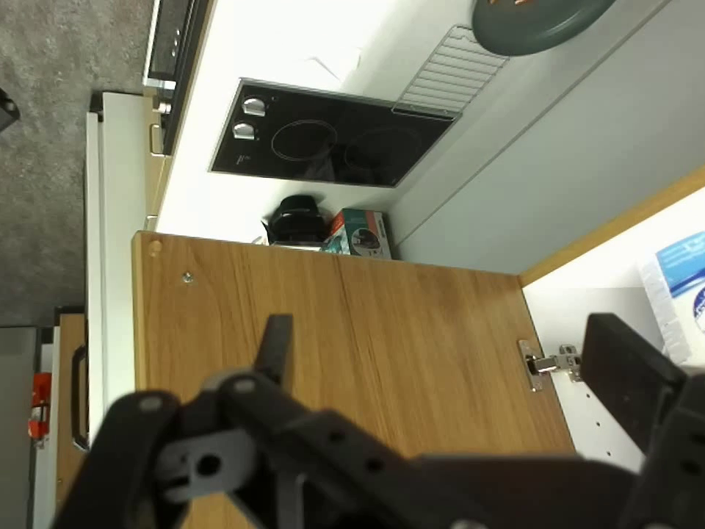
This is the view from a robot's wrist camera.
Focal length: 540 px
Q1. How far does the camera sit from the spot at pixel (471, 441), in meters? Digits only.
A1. 0.549

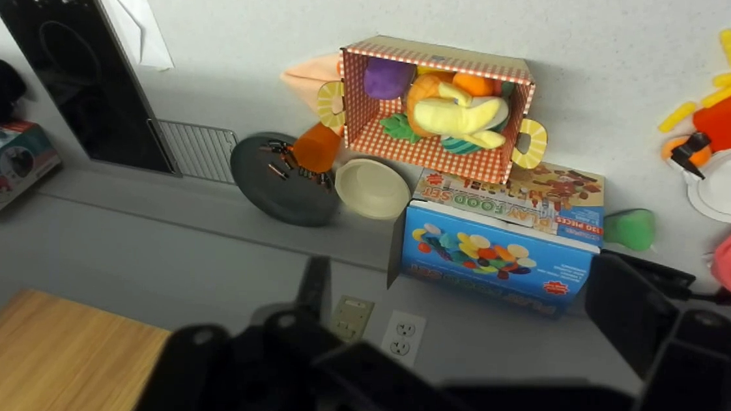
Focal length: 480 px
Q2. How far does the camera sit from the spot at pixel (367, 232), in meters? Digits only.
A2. 1.092

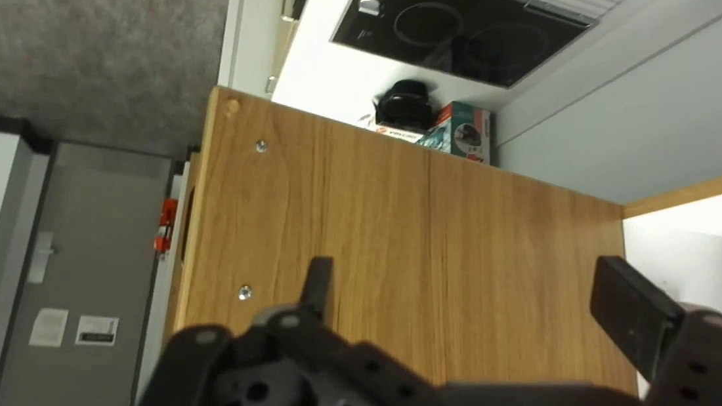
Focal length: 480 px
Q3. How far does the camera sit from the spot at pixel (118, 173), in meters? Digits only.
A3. 4.796

